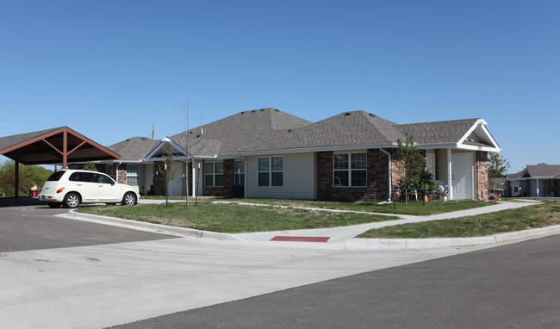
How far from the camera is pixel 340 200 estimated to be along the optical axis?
74.5 feet

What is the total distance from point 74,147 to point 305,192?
1228cm

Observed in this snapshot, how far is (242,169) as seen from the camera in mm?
27359

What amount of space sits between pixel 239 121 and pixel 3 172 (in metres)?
31.2

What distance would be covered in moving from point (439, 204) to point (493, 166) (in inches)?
1466

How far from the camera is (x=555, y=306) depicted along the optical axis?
5.38m

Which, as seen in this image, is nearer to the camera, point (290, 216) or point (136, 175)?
point (290, 216)

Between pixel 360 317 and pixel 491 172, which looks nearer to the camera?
pixel 360 317

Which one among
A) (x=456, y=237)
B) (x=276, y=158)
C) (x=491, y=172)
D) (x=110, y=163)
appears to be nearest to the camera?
(x=456, y=237)

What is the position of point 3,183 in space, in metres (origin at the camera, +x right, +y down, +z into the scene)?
(-28.15, 1.97, 46.72)

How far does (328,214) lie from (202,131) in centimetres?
1792

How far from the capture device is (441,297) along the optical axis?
5867 mm

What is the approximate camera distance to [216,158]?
91.0 ft

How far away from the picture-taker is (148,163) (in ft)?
107

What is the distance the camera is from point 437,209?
17.0 meters

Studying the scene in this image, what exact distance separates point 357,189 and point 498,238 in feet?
35.2

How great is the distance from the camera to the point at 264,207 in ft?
61.2

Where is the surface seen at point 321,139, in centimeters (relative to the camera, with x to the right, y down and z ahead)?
(219, -133, 2409)

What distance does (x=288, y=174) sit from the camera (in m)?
24.8

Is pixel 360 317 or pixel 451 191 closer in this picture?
pixel 360 317

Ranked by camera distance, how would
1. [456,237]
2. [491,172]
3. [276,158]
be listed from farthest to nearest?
[491,172]
[276,158]
[456,237]

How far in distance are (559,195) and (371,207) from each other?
48.0 m

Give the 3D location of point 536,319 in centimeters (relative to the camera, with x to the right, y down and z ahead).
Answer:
(273, 166, 489)
